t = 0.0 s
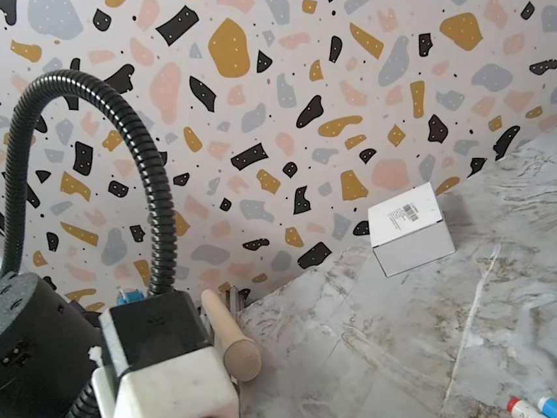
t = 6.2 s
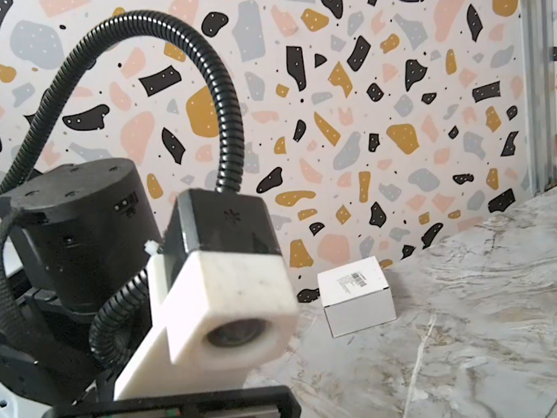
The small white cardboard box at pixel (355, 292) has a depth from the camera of 57.2 cm.
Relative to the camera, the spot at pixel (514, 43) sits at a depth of 73.4 cm.
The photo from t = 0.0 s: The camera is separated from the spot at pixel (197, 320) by 14.6 cm.
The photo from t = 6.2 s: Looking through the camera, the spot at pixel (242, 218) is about 13.8 cm away.
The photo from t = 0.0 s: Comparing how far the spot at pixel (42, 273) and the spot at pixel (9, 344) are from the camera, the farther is the spot at pixel (42, 273).
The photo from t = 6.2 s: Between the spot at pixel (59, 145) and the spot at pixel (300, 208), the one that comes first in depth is the spot at pixel (59, 145).
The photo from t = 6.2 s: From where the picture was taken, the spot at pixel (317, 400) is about 49.2 cm away.
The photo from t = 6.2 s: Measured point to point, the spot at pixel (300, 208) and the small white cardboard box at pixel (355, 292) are 19.2 cm apart.
